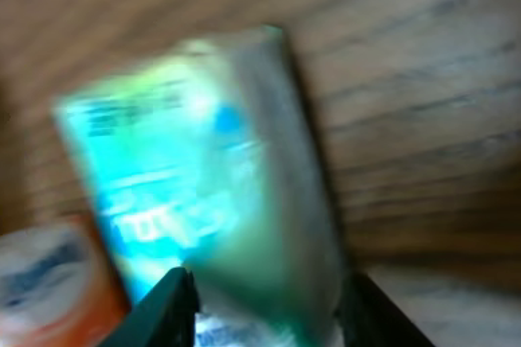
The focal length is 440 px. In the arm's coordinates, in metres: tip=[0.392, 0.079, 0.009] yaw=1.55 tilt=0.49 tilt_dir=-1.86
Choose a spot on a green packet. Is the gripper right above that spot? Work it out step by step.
Green packet: at (184, 132)
Going straight down, the gripper lands at: (277, 292)
Error right in the picture ≈ -0.017 m
Error up in the picture ≈ 0.037 m
Picture right, in the arm's axes = (cos(yaw), sin(yaw)) = (cos(1.55), sin(1.55)) = (0.021, 1.000)
Picture up, in the arm's axes = (-sin(yaw), cos(yaw)) = (-1.000, 0.021)
Move = error right * picture right + error up * picture up = -0.017 * (0.021, 1.000) + 0.037 * (-1.000, 0.021) = (-0.037, -0.016) m
Target = tip + move = (0.392, 0.079) + (-0.037, -0.016) = (0.355, 0.063) m
Length of the move = sqrt((-0.037)^2 + (-0.016)^2) = 0.040 m
Lined up (within 0.02 m)? 0.040 >= 0.02, so no
